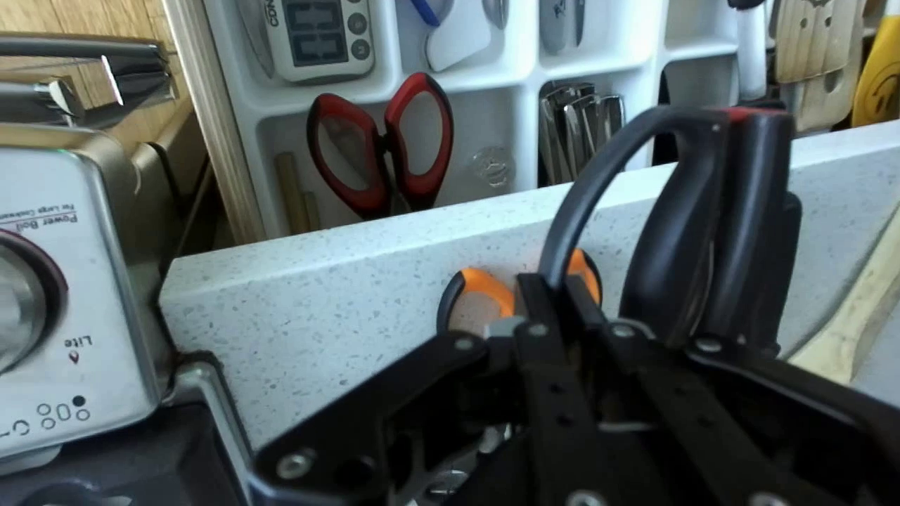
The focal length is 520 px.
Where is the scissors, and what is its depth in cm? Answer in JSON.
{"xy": [373, 201], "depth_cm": 34.4}
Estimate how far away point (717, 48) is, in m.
0.375
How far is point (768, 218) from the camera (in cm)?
15.4
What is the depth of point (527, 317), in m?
0.140
